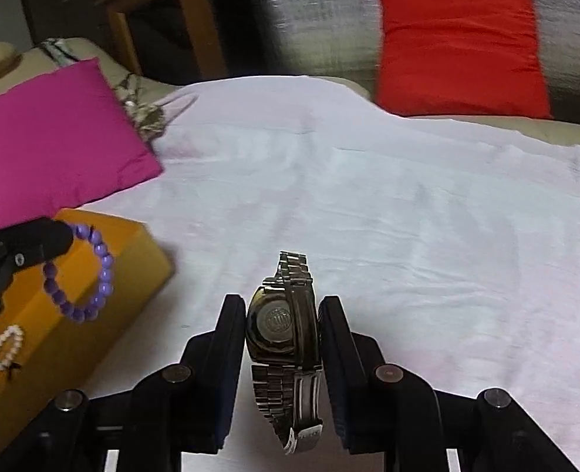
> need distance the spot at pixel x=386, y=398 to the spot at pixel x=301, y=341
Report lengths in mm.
approx. 42 millimetres
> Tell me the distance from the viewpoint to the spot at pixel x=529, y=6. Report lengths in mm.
approx. 587 millimetres
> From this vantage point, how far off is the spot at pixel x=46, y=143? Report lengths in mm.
approx. 558 millimetres
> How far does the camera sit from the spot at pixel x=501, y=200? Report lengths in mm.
approx. 352 millimetres
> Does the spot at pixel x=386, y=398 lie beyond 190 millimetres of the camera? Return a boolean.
false
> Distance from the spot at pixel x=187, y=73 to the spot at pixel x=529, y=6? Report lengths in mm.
approx. 991 millimetres
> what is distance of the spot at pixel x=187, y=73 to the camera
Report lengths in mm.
approx. 1005 millimetres
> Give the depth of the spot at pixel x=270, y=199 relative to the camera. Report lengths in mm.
approx. 460 millimetres
